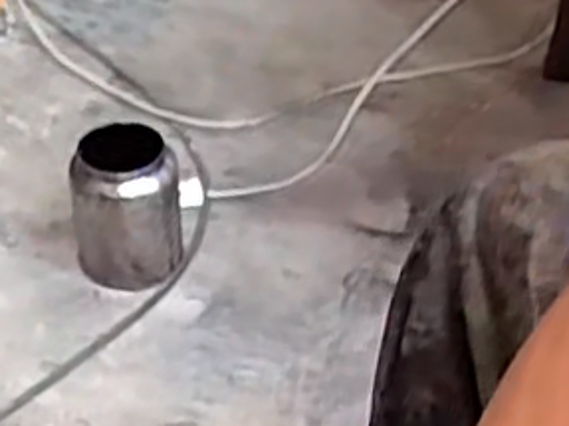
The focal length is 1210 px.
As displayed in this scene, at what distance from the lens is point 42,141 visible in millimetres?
1322

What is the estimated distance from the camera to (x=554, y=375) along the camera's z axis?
420 mm

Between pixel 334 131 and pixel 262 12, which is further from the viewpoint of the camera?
pixel 262 12

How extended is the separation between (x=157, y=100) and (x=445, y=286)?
81.3cm

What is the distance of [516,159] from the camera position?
60.1cm

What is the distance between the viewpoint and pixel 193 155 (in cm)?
130.0

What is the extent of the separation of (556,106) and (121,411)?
1.909 feet

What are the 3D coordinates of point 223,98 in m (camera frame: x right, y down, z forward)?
(-0.070, -0.129, 1.358)

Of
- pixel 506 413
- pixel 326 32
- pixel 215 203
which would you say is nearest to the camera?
pixel 506 413

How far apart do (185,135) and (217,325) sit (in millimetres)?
282

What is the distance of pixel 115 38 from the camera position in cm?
149.3

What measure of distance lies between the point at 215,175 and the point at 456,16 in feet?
1.24

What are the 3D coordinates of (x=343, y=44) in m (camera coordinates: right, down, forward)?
(0.067, -0.195, 1.414)

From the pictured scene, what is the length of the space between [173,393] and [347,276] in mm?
212

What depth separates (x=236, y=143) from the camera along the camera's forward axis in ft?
4.33

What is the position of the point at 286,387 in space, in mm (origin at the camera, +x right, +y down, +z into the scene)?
(1, 153, 1070)

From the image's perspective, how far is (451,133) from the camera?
1.29m

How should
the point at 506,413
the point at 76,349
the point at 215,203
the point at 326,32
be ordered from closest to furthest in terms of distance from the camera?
1. the point at 506,413
2. the point at 76,349
3. the point at 215,203
4. the point at 326,32

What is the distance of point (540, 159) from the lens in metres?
0.60

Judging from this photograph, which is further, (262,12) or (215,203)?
(262,12)

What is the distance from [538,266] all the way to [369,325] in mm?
552

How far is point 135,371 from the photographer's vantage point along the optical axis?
1076 millimetres
